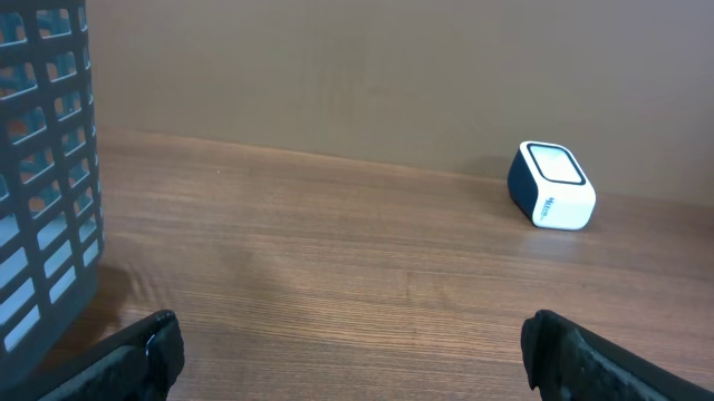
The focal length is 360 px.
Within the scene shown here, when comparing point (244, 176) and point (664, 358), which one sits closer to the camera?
point (664, 358)

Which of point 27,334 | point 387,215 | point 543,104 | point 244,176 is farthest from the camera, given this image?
point 543,104

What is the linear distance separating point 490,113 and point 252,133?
0.393 metres

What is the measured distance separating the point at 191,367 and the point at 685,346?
45.0 cm

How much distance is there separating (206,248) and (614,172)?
0.680 meters

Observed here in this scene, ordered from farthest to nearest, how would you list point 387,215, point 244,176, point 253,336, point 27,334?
point 244,176, point 387,215, point 253,336, point 27,334

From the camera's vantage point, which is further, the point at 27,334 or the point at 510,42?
the point at 510,42

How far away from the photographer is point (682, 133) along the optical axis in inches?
23.94

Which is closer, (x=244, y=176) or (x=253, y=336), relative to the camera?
(x=253, y=336)

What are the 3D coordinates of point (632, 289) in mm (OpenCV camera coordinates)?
(321, 102, 419)

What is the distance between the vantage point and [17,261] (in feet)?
0.633

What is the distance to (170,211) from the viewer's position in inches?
16.49

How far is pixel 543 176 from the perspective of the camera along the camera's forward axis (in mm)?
504

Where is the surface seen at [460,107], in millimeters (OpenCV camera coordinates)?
(165, -153, 584)

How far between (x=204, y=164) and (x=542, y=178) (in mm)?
484

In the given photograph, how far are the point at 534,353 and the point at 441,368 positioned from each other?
21.7cm

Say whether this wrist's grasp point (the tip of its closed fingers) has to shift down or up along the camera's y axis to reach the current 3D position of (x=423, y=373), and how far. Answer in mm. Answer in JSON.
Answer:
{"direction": "down", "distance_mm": 101}

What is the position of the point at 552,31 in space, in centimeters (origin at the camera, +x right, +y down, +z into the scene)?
(28.7, -25.1, 52.8)

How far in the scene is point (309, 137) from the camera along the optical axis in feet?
1.996

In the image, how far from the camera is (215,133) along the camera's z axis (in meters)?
0.603

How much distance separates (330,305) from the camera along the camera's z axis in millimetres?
330

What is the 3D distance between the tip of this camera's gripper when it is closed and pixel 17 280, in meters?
0.211

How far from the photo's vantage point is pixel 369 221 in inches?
18.30

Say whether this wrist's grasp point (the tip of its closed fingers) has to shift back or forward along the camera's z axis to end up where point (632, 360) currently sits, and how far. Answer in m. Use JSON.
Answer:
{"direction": "back", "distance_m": 0.029}

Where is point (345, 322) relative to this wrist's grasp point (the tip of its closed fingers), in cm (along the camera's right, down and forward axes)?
(-1.0, 7.2, 22.0)

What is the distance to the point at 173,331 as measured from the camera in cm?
9.2

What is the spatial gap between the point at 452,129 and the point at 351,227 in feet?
0.903
